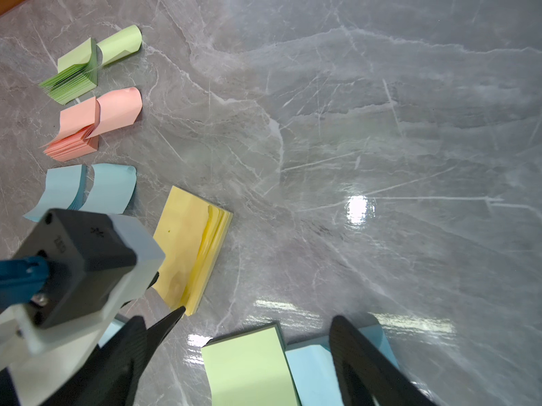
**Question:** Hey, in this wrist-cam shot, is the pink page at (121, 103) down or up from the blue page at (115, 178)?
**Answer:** up

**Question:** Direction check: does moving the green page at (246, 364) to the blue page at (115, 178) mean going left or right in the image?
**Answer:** left

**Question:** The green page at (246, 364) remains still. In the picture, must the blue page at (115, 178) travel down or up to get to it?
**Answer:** down

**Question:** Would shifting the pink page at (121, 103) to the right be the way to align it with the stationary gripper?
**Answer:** Yes

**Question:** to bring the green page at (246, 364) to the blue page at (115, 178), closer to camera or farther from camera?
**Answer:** farther

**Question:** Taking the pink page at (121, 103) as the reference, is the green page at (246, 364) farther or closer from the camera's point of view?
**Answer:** closer

